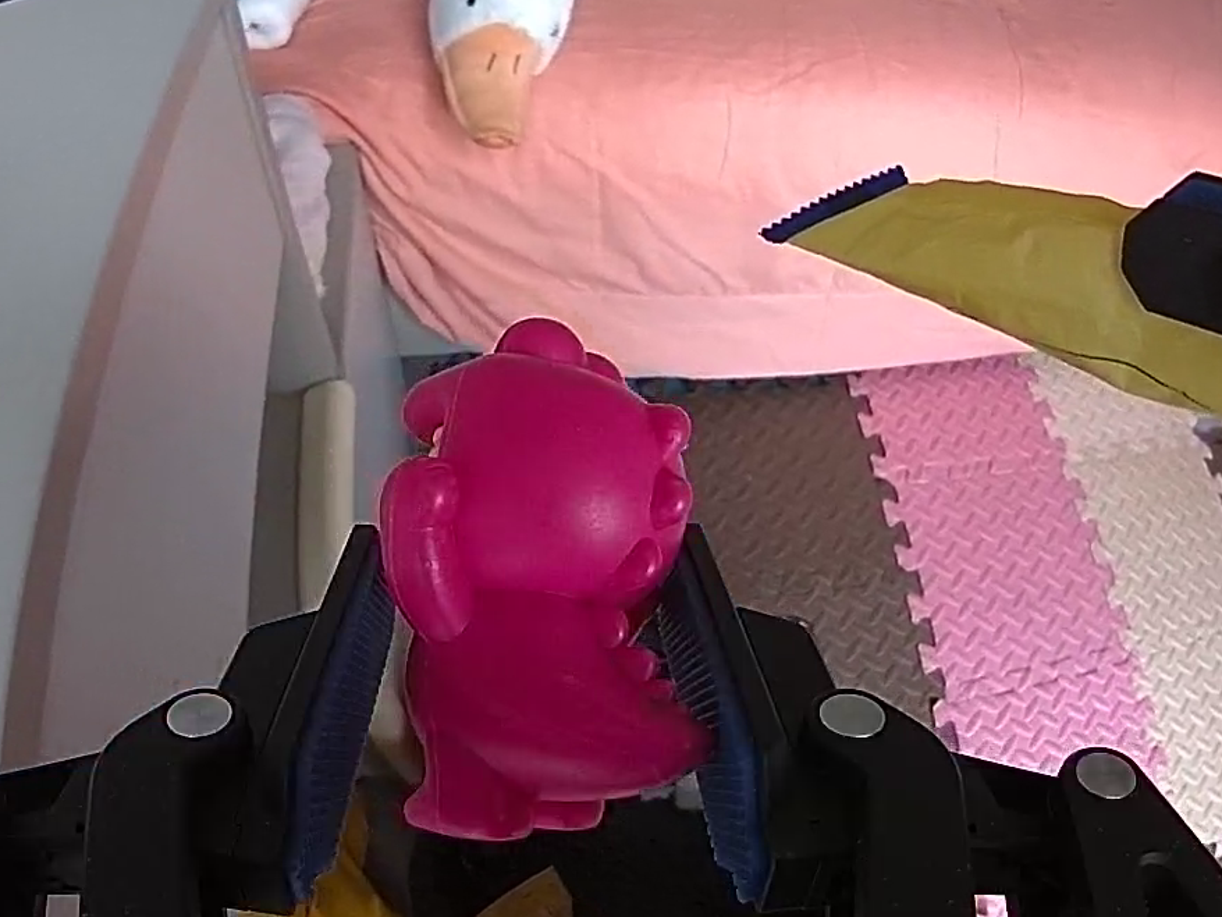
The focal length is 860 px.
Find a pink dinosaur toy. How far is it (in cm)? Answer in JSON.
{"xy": [530, 540], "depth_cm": 9.4}
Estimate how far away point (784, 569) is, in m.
0.929
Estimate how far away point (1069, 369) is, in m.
1.087
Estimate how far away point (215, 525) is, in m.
0.306
